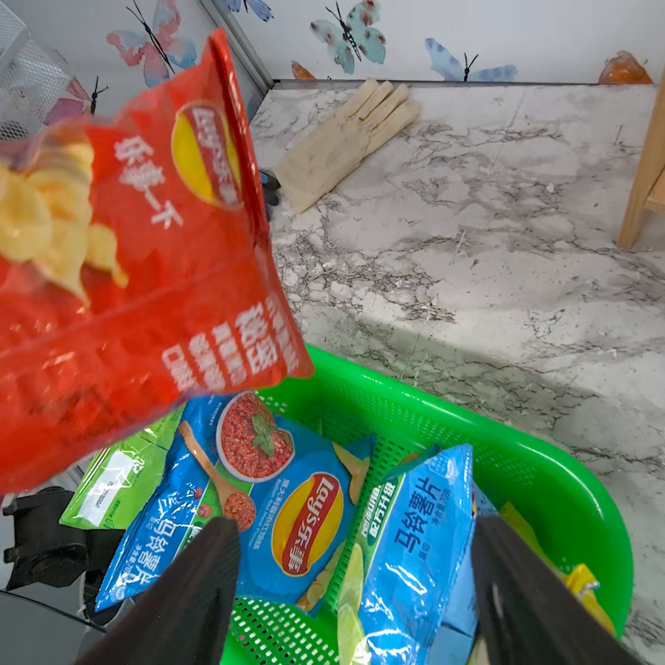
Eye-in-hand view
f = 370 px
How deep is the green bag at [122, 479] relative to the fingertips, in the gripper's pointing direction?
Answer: About 6.2 in.
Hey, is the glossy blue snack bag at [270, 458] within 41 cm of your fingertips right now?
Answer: Yes.
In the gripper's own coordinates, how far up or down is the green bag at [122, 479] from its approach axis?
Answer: The up/down move of the end effector in its own frame that lines it up with the green bag at [122, 479] is 5.9 in down.
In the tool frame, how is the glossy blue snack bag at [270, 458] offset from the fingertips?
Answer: It's 2.4 in left, 5.0 in down and 6.2 in forward in the gripper's frame.
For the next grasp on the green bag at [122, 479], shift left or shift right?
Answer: I'm going with left.
